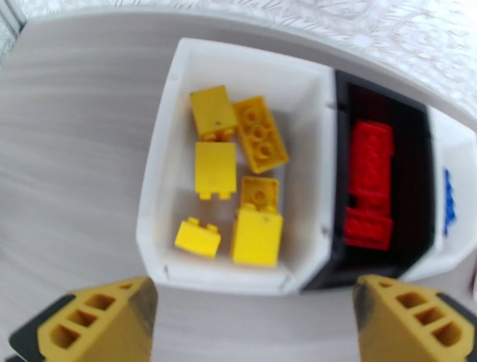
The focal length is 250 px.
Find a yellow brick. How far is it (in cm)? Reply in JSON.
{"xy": [216, 164], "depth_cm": 19.4}
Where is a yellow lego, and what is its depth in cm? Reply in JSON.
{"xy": [212, 109], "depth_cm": 20.1}
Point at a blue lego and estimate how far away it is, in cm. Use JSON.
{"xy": [449, 200], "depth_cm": 20.0}
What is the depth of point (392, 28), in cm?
24.6
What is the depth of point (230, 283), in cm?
17.8
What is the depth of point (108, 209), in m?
0.202
